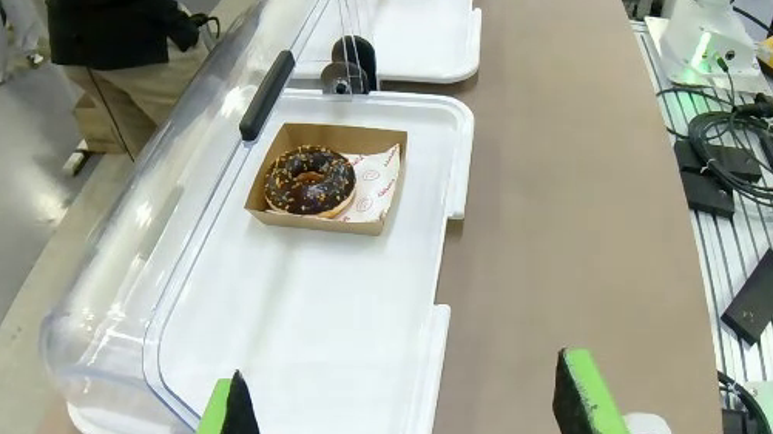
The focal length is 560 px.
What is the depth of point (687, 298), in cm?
45.7
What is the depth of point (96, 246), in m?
0.35
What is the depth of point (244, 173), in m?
0.61
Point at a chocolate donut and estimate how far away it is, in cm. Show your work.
Pixel: (310, 181)
Edge pixels: (265, 176), (353, 185)
Apparent size = √((353 - 265)² + (185 - 176)²) = 88 px
True size ≈ 9.1 cm
Distance = focal length · true size / apparent size = 560 · 9.1 / 88 = 57.9 cm
